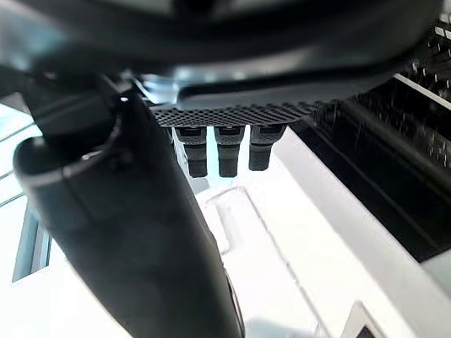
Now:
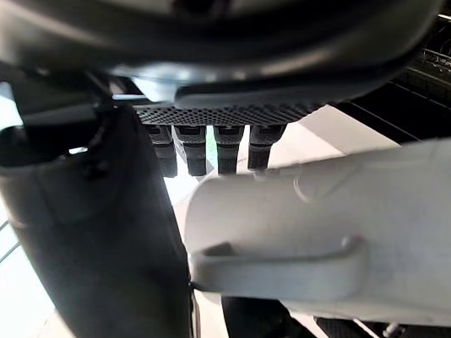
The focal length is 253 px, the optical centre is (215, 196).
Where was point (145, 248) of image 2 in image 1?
on the gripper
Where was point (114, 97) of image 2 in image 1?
moved
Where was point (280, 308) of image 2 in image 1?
moved
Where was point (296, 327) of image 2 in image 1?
moved
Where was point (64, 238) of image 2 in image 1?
on the gripper
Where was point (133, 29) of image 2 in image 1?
on the gripper
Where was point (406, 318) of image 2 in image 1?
out of view
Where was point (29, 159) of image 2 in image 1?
on the gripper
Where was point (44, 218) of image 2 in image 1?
on the gripper
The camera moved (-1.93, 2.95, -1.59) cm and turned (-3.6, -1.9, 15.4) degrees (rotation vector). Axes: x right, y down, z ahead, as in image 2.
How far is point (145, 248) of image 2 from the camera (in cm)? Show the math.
Same point in image 1: it moves with the camera, so can't triangulate
Depth by eye ~ 6.1 cm
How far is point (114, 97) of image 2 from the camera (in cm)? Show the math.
Same point in image 1: it moved, so can't triangulate
Depth by eye ~ 5.6 cm
